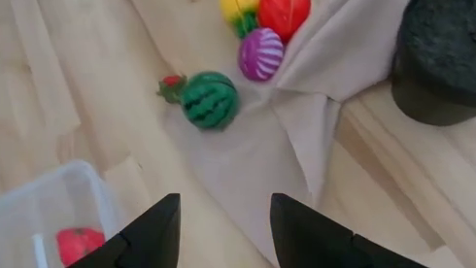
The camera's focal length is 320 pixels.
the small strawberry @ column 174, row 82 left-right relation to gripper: left
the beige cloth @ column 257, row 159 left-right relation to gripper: right
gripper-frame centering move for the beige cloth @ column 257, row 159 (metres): right: 0.051 / down: 0.073
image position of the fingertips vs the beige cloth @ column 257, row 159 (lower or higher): lower
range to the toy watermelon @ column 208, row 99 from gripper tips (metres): 0.223
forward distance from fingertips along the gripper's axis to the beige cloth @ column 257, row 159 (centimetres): 22.3
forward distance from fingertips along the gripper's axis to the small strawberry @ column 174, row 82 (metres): 0.282
